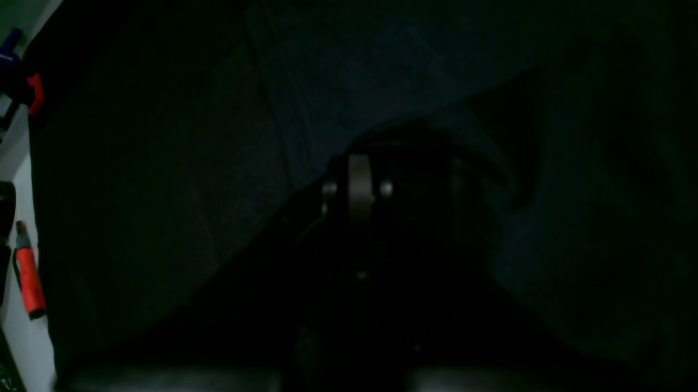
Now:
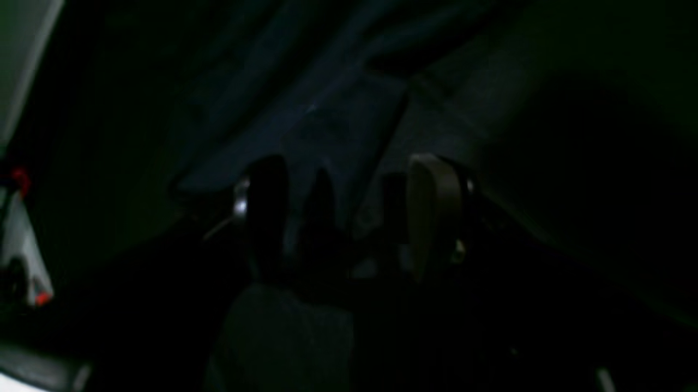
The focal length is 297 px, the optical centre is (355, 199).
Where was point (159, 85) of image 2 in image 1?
[277, 24]
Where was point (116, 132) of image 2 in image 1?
[191, 72]
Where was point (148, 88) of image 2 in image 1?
[258, 23]
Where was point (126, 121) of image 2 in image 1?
[210, 62]
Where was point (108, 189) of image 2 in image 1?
[159, 150]
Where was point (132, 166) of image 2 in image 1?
[202, 130]
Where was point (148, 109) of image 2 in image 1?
[250, 55]
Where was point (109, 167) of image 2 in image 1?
[167, 120]
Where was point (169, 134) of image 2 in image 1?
[276, 106]
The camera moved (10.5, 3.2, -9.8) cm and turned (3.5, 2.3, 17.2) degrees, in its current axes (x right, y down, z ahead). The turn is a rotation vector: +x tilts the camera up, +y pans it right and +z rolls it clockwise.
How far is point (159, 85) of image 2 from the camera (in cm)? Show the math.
Same point in image 1: (277, 24)
Lens distortion: small
Without the rotation = (277, 24) rotated by (-3.5, -2.3, -17.2) degrees = (222, 77)
Disparity in x = 222 - 159 = 63 px
Pixels from centre = 222 - 355 = -133 px
Depth = (focal length * move right - pixels from centre * move ahead) / disparity = (297 * 10.5 - (-133) * (-9.8)) / 63 = (3118.5 - 1303.4) / 63 = 1815.1 / 63 = 28.8 cm
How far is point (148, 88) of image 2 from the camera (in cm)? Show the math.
Same point in image 1: (258, 23)
Lens distortion: small
Without the rotation = (258, 23) rotated by (-3.5, -2.3, -17.2) degrees = (203, 81)
Disparity in x = 203 - 148 = 55 px
Pixels from centre = 203 - 355 = -152 px
Depth = (focal length * move right - pixels from centre * move ahead) / disparity = (297 * 10.5 - (-152) * (-9.8)) / 55 = (3118.5 - 1489.6) / 55 = 1628.9 / 55 = 29.6 cm
